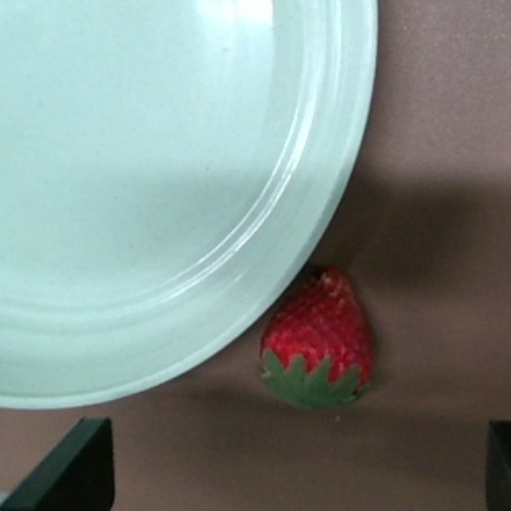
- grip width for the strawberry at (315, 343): 2.9 centimeters
